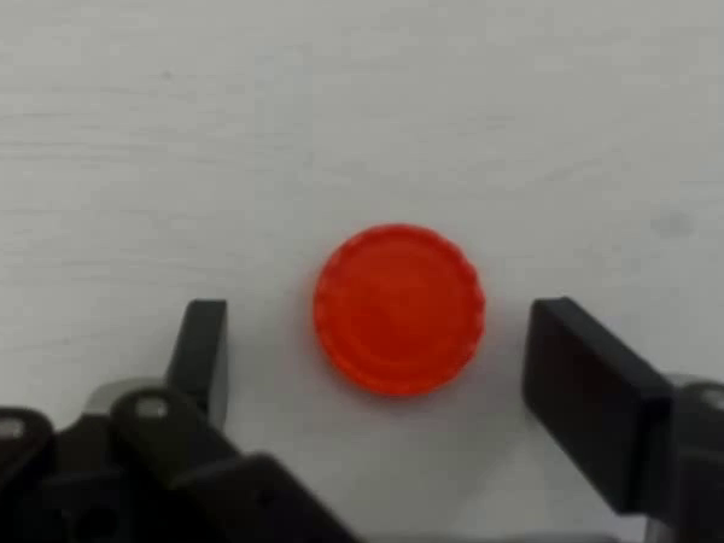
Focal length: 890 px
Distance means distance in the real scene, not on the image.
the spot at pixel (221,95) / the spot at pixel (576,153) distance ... 7.0 centimeters.
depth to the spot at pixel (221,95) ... 17.0 centimeters.
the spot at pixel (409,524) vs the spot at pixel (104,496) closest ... The spot at pixel (104,496).
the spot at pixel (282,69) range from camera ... 17.3 centimeters.
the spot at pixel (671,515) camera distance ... 10.0 centimeters.
